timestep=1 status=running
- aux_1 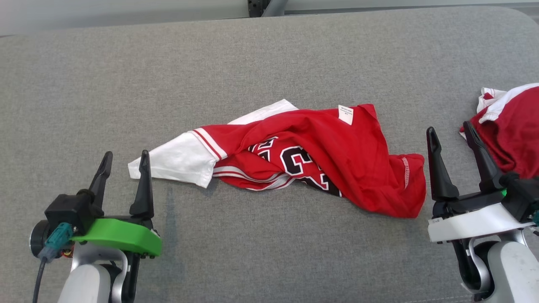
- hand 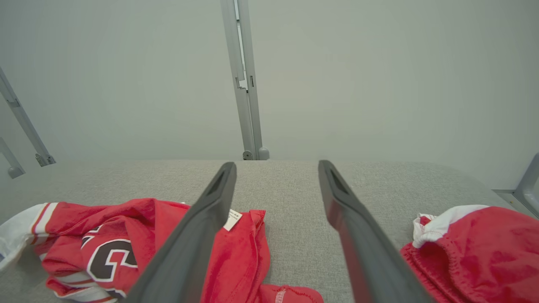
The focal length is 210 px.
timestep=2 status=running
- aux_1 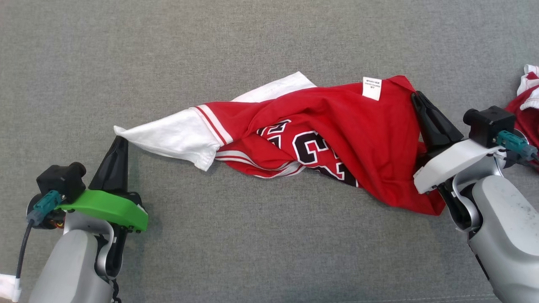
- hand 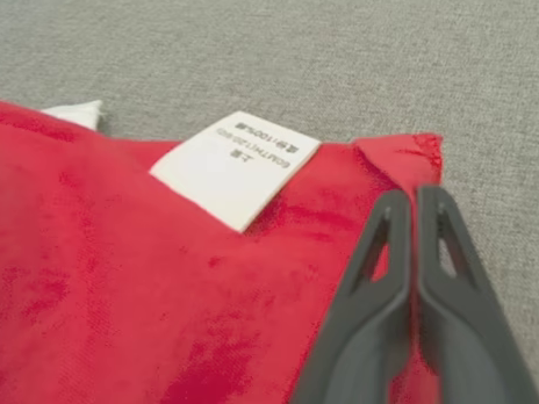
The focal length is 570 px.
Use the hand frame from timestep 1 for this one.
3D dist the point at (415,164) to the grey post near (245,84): 0.52 meters
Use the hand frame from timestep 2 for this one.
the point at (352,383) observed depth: 0.07 meters
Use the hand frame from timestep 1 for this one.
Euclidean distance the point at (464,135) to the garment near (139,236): 0.88 meters
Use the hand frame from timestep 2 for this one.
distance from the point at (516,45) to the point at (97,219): 0.16 meters
